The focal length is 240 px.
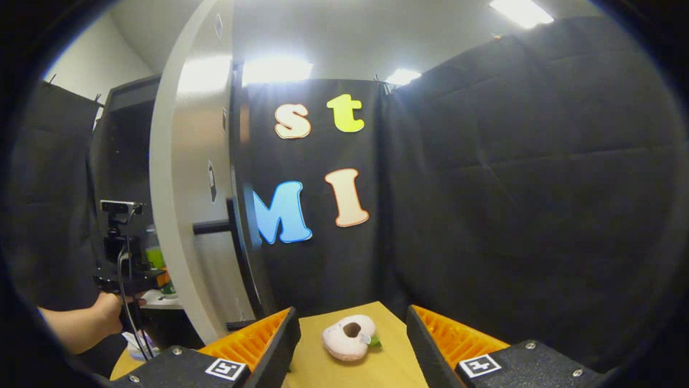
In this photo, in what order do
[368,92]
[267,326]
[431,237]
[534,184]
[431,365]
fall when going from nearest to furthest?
[431,365] < [267,326] < [534,184] < [431,237] < [368,92]

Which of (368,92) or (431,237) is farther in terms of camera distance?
(368,92)

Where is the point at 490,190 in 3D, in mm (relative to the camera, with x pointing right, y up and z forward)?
(515, 22, 693)

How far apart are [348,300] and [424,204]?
1.993 ft

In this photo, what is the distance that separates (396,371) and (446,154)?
891mm

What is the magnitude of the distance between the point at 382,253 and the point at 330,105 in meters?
0.911

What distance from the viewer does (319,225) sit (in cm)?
99.2

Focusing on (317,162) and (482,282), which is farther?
(317,162)

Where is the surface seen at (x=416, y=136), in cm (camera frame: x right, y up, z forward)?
(33.7, 31.2, 101.6)

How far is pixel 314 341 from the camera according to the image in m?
0.605

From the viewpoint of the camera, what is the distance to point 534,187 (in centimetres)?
54.7

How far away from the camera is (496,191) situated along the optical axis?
26.50 inches

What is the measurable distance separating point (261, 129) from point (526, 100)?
111.5cm

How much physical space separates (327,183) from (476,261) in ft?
2.423

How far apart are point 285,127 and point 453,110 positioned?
77.3cm

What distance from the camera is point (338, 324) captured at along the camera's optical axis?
59.6 cm

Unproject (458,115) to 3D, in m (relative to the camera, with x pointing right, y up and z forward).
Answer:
(0.455, 0.367, 0.798)

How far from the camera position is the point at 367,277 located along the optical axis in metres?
0.996

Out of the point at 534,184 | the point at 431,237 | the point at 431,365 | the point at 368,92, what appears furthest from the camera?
the point at 368,92

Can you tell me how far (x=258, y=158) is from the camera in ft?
3.207

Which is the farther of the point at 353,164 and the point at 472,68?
the point at 353,164

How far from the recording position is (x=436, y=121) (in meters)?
0.896

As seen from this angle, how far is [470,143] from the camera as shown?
764 mm
